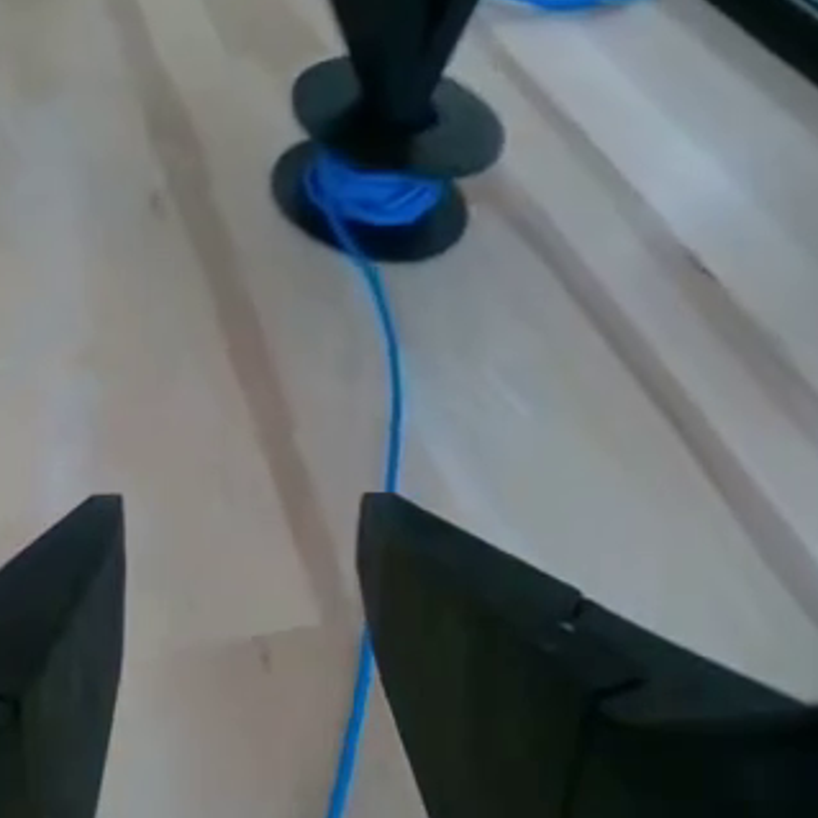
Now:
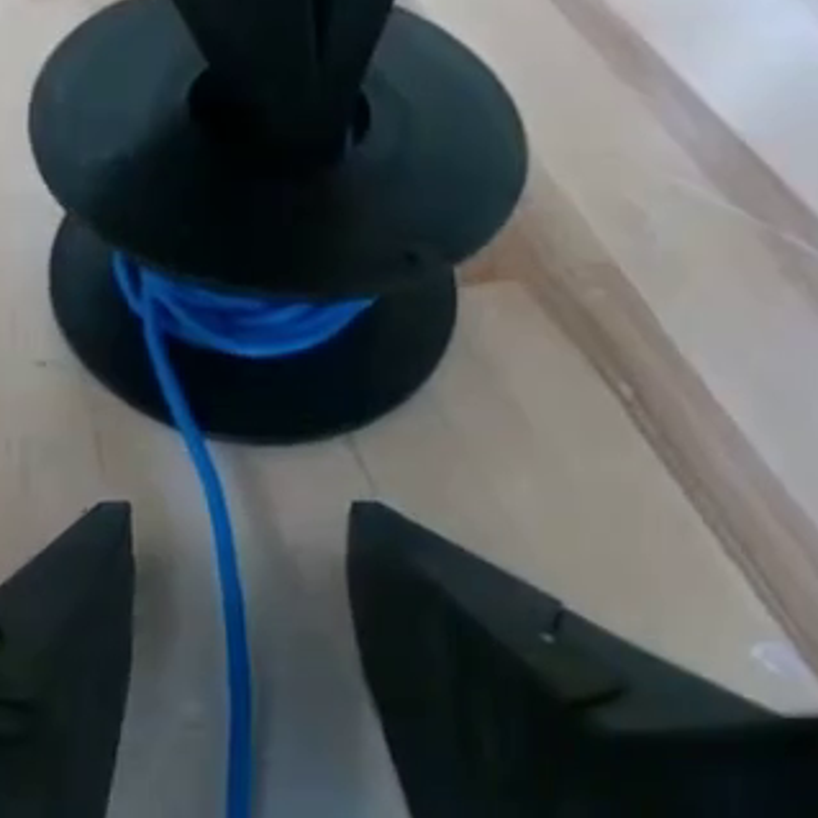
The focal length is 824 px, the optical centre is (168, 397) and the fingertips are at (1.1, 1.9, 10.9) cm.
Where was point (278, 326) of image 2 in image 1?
[393, 210]
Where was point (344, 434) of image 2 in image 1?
[425, 261]
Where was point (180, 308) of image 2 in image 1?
[345, 199]
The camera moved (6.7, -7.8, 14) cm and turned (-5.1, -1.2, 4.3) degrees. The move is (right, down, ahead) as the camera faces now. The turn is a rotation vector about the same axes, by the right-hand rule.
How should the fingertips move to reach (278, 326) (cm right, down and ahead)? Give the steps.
Match in image 1: (393, 210)
Lens distortion: small
With the camera's turn undone = (393, 210) rotated by (5.1, 1.2, -4.3) degrees = (400, 112)
Disparity in y = 112 − 326 = -214 px
Pixels from centre = 112 − 397 = -285 px
Depth = (focal length × move down − pixels from centre × move ahead) ÷ disparity = (824 × (-7.8) − (-285) × 14) ÷ (-214) = (-6427.2 − (-3990)) ÷ (-214) = -2437.2 ÷ (-214) = 11.4 cm
Right of the camera = (x − centre x) × depth ÷ focal length = (278 − 168) × 11.4 ÷ 824 = 1.5 cm
Down from the camera = (y − centre y) × depth ÷ focal length = (326 − 397) × 11.4 ÷ 824 = -1.0 cm
Offset = (right, down, depth) − fingertips = (1.5, -1.0, 11.4) − (1.1, 1.9, 10.9) = (0.4, -2.9, 0.5) cm
Would the fingertips close on that exact spot? no
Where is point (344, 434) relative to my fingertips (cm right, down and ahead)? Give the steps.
Match in image 1: (425, 261)
Lens distortion: small
With the camera's turn undone = (425, 261) rotated by (5.1, 1.2, -4.3) degrees = (435, 163)
Disparity in y = 163 − 434 = -271 px
Pixels from centre = 163 − 397 = -234 px
Depth = (focal length × move down − pixels from centre × move ahead) ÷ disparity = (824 × (-7.8) − (-234) × 14) ÷ (-271) = (-6427.2 − (-3276)) ÷ (-271) = -3151.2 ÷ (-271) = 11.6 cm
Right of the camera = (x − centre x) × depth ÷ focal length = (344 − 168) × 11.6 ÷ 824 = 2.5 cm
Down from the camera = (y − centre y) × depth ÷ focal length = (434 − 397) × 11.6 ÷ 824 = 0.5 cm
Offset = (right, down, depth) − fingertips = (2.5, 0.5, 11.6) − (1.1, 1.9, 10.9) = (1.4, -1.4, 0.7) cm
Would the fingertips close on that exact spot? maybe
